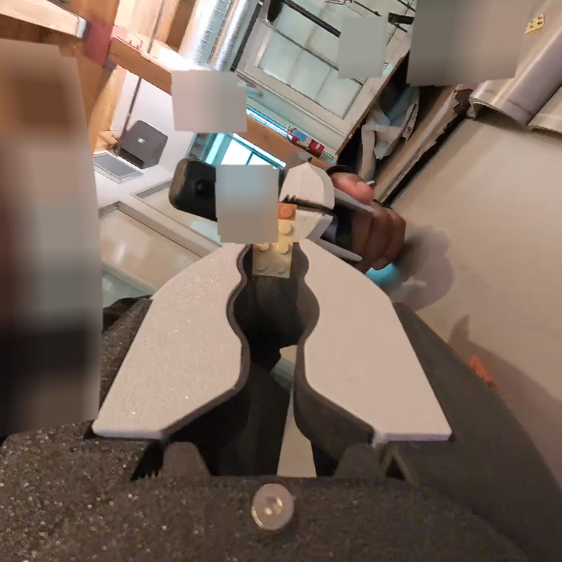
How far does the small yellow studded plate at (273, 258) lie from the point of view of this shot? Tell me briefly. Estimated at 139 millimeters.
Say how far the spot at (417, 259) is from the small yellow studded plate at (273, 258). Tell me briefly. 170 millimeters
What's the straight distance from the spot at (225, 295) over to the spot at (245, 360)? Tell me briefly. Around 24 millimeters.
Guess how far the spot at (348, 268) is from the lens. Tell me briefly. Around 109 millimeters.
